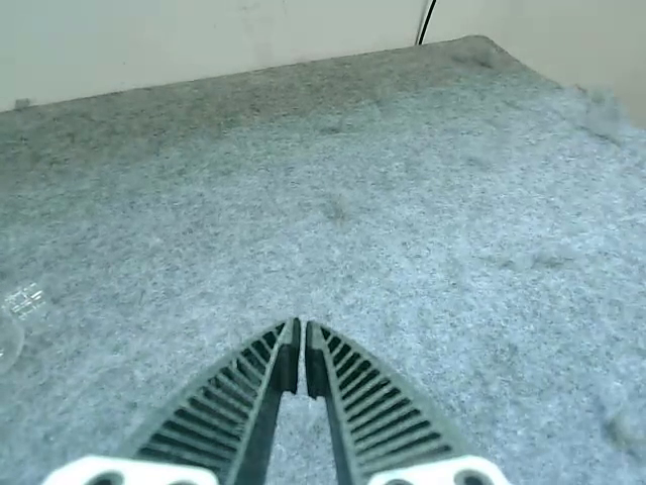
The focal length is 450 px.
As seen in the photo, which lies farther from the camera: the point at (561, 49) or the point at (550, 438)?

The more distant is the point at (561, 49).

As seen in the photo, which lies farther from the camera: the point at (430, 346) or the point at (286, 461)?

The more distant is the point at (430, 346).

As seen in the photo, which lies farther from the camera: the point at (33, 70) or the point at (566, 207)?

The more distant is the point at (33, 70).

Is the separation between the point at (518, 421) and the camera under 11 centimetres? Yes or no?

no

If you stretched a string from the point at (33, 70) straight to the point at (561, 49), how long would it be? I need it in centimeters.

~57.6 centimetres

